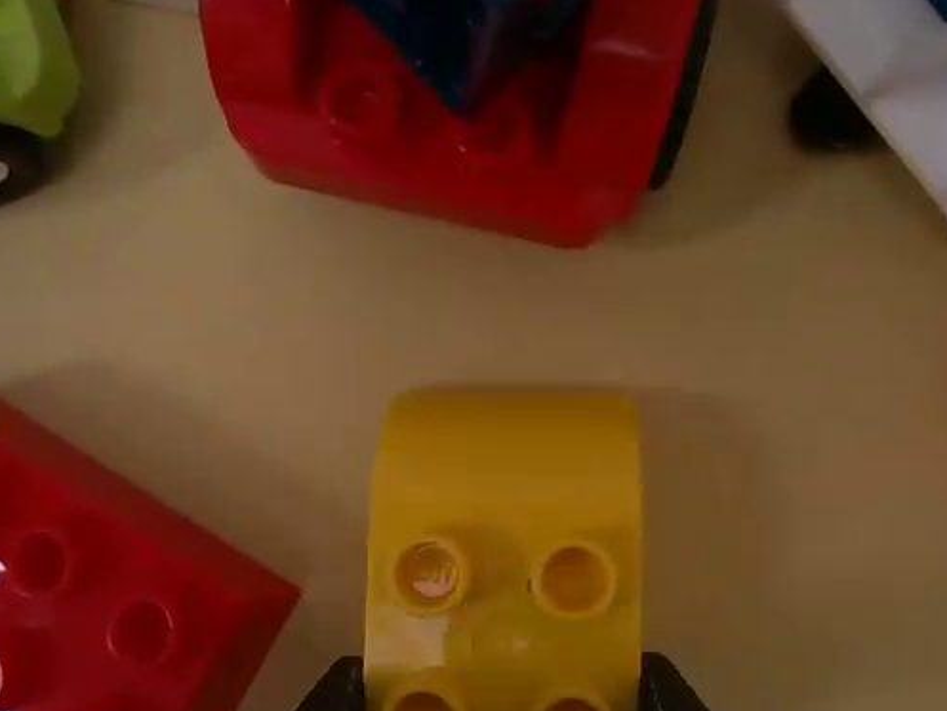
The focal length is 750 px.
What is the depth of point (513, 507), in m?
0.086
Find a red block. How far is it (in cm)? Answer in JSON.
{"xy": [324, 107], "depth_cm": 9.0}
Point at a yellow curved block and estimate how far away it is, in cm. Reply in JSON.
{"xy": [502, 593], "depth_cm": 8.4}
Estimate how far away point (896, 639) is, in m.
0.099
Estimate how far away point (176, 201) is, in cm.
12.1
